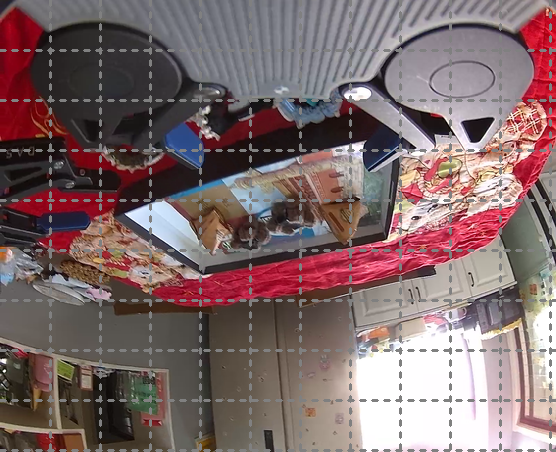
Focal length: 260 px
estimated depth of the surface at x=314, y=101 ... 19.8 centimeters.
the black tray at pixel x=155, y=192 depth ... 24.8 centimeters.
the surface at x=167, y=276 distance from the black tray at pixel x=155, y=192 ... 34.0 centimeters.
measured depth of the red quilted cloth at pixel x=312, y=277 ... 60.3 centimeters.
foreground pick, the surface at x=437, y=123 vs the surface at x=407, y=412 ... The surface at x=437, y=123.
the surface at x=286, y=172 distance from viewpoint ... 27.9 centimeters.
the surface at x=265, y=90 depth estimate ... 5.9 centimeters.
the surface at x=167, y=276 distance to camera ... 53.3 centimeters.
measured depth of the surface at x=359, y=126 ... 20.7 centimeters.
